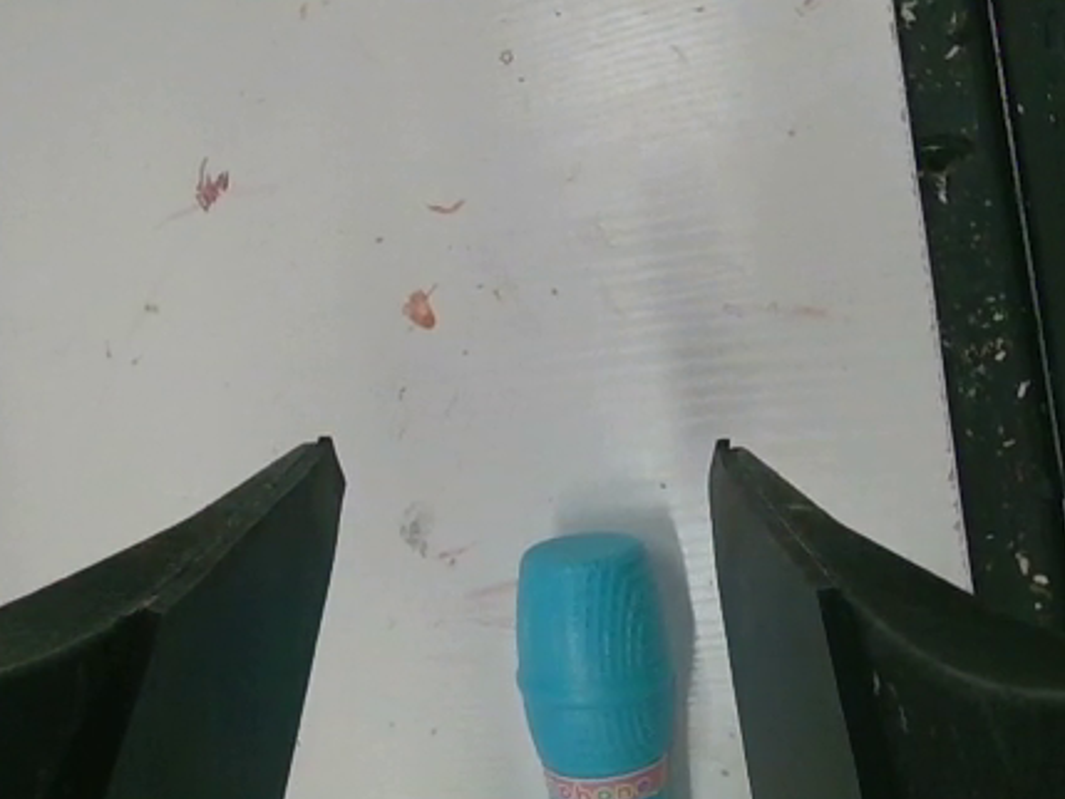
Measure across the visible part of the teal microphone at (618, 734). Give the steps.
Physical size: about 4.0 cm
Opposite edges: (535, 739), (671, 731)
Size in the image = sqrt((671 - 535)^2 + (739 - 731)^2) = 136 px
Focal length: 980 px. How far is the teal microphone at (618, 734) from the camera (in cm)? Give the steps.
Depth = focal length * physical size / size in the image = 980 * 4.0 / 136 = 28.8 cm
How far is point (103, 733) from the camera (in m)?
0.074
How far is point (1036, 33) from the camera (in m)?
0.267
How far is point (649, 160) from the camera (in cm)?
29.9
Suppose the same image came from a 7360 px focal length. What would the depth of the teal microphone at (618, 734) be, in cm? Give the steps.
Depth = focal length * physical size / size in the image = 7360 * 4.0 / 136 = 216.5 cm
